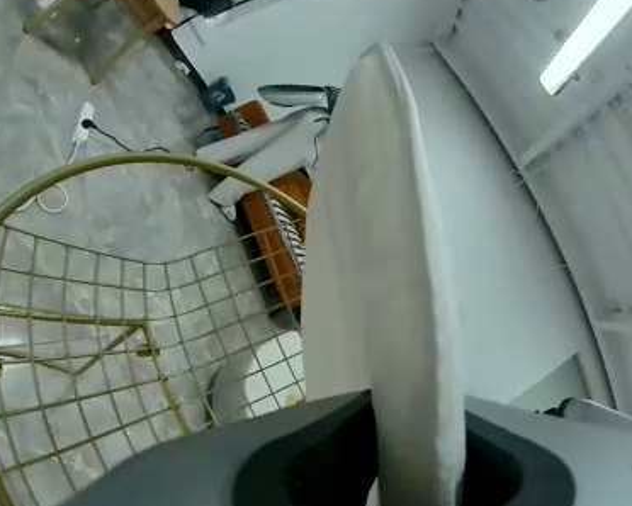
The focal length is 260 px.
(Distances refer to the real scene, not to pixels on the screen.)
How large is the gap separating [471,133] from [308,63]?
198.4 cm

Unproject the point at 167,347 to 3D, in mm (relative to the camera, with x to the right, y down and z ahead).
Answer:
(-552, 327, 891)

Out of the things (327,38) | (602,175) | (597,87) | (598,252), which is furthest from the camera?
(327,38)

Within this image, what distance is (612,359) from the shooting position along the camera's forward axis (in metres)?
1.431

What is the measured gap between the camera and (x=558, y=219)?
6.084 ft

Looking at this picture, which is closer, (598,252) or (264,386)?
(264,386)

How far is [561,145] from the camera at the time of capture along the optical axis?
5.223 feet

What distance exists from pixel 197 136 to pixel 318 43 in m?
1.596

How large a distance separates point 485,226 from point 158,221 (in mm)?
2609

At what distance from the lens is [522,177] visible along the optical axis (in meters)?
2.162

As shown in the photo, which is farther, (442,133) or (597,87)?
(442,133)

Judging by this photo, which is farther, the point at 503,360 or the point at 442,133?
the point at 442,133

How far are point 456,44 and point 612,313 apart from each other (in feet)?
12.144

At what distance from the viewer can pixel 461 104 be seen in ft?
8.040

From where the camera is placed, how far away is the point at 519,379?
184.7 centimetres

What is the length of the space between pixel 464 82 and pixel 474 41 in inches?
20.25

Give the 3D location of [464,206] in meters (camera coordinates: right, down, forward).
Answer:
(1.469, -0.500, 2.274)

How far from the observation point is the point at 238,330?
1.343 m

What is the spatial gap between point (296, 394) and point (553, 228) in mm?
2726

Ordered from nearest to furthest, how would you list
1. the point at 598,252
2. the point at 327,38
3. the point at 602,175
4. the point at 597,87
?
1. the point at 597,87
2. the point at 602,175
3. the point at 598,252
4. the point at 327,38

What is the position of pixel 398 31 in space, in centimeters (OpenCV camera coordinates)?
(77.4, -260.8, 237.8)

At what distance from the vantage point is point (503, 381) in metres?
1.885

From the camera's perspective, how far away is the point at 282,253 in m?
1.758
